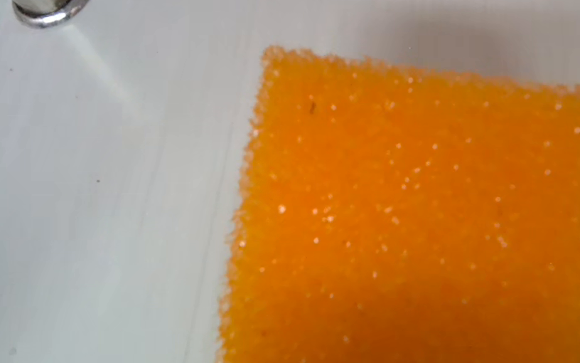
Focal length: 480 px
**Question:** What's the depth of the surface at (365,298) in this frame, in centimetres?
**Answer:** 8.2

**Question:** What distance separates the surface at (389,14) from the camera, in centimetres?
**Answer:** 16.3

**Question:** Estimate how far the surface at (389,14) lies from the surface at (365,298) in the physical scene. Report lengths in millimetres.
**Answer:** 111

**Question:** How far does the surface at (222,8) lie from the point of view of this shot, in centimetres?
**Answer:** 18.4

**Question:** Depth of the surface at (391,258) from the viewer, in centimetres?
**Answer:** 8.3

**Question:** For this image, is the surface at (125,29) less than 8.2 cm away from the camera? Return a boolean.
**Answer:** False

